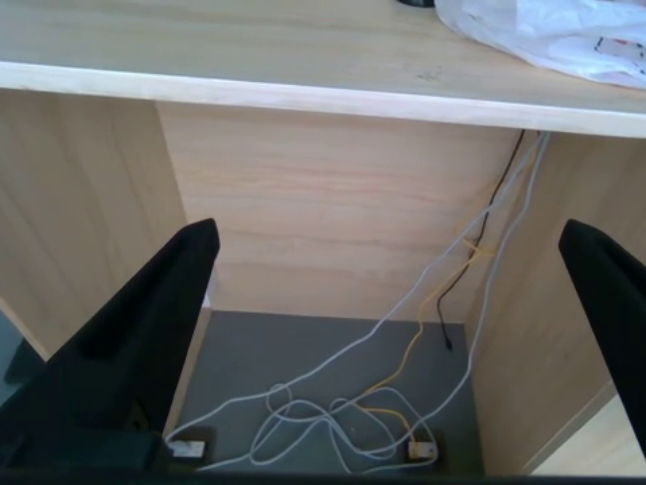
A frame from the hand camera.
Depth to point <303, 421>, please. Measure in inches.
Approx. 44.1 inches

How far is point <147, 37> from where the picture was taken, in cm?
Approx. 32.2 centimetres

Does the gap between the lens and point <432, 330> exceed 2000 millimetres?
No

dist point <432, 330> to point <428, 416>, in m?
Approx. 0.251 metres

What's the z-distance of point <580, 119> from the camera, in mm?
Approx. 266 millimetres

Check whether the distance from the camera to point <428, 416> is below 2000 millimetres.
Yes

